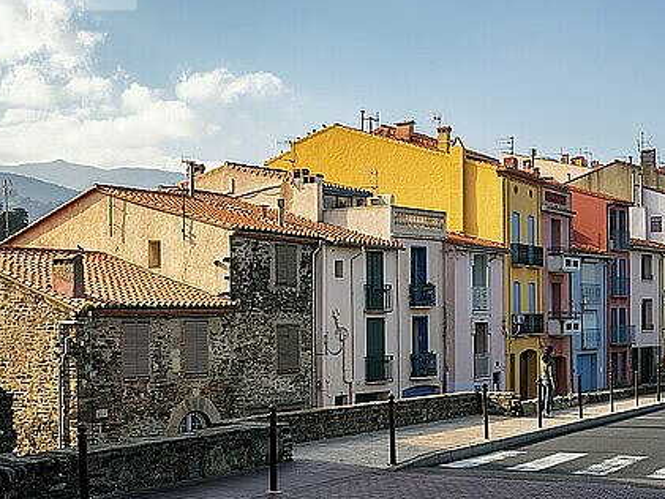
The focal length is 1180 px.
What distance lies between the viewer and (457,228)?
50525 millimetres

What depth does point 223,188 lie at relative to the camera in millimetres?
47356

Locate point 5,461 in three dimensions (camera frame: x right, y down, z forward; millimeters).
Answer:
(-3740, 2430, 13666)

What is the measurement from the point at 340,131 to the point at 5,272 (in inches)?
912

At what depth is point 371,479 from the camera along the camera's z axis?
17.7 metres

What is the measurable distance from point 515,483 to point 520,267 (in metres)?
35.4

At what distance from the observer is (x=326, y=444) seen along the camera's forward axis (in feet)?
74.7

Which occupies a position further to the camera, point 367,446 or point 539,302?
point 539,302

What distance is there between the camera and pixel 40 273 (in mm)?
31586

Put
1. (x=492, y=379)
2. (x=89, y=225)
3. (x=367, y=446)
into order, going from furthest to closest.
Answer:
(x=492, y=379) > (x=89, y=225) > (x=367, y=446)

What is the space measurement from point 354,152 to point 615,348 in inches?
825

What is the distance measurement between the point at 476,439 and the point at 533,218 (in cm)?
3009

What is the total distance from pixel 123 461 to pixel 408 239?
28.7 meters

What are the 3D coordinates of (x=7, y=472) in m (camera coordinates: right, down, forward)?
(-3.61, 2.48, 13.24)

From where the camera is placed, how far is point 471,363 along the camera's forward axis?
47.2 meters

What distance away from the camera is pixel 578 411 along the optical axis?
3525 cm

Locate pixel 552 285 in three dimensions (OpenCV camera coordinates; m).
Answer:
(10.51, 1.70, 56.06)

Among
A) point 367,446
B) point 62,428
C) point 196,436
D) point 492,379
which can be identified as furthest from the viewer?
point 492,379

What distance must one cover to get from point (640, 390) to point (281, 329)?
19977mm

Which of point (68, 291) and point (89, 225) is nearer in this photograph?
point (68, 291)

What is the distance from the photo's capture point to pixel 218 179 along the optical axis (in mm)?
47542

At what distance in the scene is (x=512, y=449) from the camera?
958 inches

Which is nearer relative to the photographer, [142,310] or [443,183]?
[142,310]
